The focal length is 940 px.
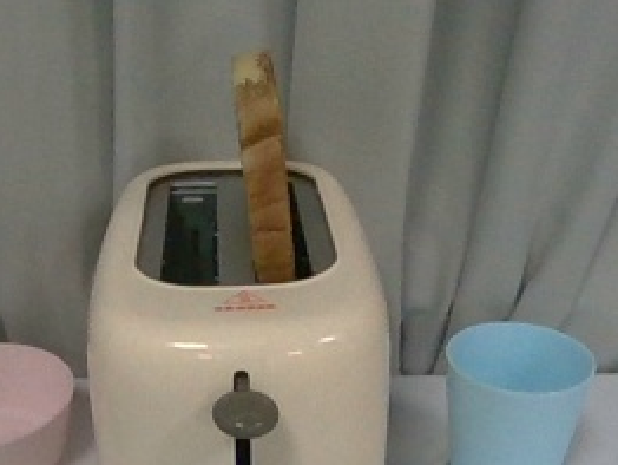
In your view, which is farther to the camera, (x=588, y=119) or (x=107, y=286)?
(x=588, y=119)

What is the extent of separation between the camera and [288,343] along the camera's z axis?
0.36 metres

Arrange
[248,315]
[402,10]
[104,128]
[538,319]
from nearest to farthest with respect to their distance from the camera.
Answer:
[248,315], [402,10], [104,128], [538,319]

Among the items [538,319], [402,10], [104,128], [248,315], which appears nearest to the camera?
[248,315]

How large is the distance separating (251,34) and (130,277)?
7.34 inches

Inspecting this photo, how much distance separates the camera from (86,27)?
0.51 meters

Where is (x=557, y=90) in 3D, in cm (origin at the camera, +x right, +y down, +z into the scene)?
(13.2, -7.4, 53.3)

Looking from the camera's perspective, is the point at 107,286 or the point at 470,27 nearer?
the point at 107,286

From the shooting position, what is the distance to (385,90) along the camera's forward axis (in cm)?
52.1

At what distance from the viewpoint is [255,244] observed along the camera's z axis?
16.66 inches

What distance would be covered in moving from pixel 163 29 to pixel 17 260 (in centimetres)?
16.4

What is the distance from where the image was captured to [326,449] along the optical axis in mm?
374

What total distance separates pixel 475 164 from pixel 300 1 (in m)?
0.14

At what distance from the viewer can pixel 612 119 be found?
0.55 meters

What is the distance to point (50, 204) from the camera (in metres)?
0.54

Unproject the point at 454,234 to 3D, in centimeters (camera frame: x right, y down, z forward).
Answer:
(8.6, 0.3, 58.2)

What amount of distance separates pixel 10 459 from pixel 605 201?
0.37m

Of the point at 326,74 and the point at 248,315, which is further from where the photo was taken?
the point at 326,74

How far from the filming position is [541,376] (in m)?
0.53

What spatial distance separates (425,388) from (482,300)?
72 millimetres

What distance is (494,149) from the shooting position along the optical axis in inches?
21.73

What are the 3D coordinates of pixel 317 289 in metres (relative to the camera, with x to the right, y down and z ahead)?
(0.003, 0.024, 0.392)

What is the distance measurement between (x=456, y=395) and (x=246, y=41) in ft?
0.73
